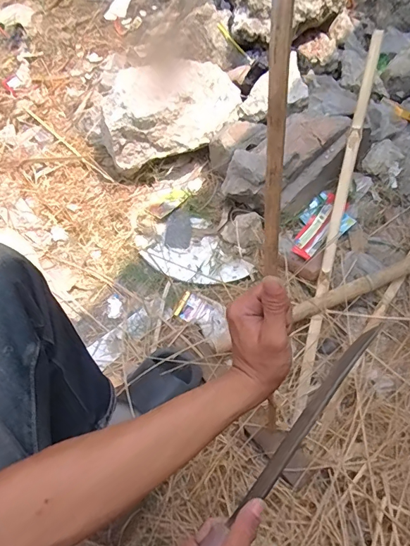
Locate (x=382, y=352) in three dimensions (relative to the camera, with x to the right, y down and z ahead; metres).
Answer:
(0.349, 0.155, 0.810)

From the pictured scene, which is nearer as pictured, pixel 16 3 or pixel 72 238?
pixel 72 238

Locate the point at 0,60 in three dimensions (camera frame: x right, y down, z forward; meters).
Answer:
(-0.664, -0.691, 1.339)

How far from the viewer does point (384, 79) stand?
43.94 inches

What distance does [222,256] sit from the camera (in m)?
0.945

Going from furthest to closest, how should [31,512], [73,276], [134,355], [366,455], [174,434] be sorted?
[73,276], [134,355], [366,455], [174,434], [31,512]

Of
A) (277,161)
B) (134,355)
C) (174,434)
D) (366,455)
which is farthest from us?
(134,355)

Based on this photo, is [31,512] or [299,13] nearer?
[31,512]

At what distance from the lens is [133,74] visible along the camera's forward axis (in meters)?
0.949

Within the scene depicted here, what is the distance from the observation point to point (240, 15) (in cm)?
111.7

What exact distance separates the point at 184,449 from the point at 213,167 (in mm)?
765

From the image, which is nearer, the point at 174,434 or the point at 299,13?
the point at 174,434

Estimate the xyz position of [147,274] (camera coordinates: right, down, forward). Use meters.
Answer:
(-0.132, 0.004, 0.949)

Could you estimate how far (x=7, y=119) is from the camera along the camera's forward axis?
120.0 cm

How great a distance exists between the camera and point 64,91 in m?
1.255

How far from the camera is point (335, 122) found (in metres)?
0.930

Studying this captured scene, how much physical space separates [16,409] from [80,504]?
10.6cm

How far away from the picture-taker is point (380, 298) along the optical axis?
85.1 cm

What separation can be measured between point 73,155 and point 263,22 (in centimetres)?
62.0

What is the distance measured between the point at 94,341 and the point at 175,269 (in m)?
0.236

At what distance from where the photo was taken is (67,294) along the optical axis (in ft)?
3.088

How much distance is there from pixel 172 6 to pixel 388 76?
0.785 m

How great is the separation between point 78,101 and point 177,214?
494mm
